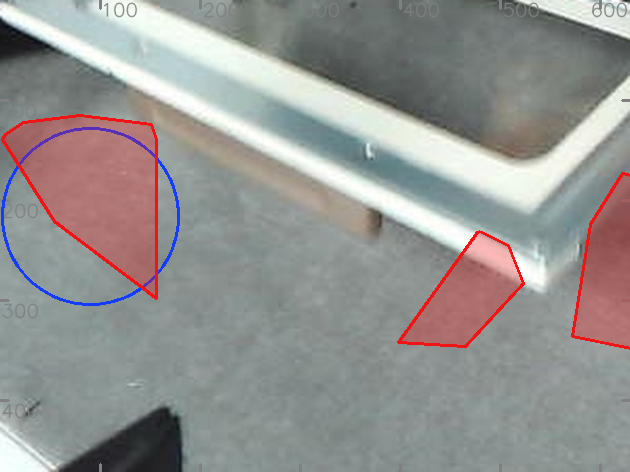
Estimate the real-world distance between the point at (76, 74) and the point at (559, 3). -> Around 27.4 cm.
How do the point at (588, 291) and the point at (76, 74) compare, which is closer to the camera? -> The point at (588, 291).
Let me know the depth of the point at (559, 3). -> Around 41.1 cm.
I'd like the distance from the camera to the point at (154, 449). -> Around 11.6 cm.
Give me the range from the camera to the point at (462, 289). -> Around 39.5 cm.
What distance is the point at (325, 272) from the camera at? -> Around 42.5 cm.
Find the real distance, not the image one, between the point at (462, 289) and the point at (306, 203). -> Around 9.2 cm.
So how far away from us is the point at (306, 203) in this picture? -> Around 44.7 cm.
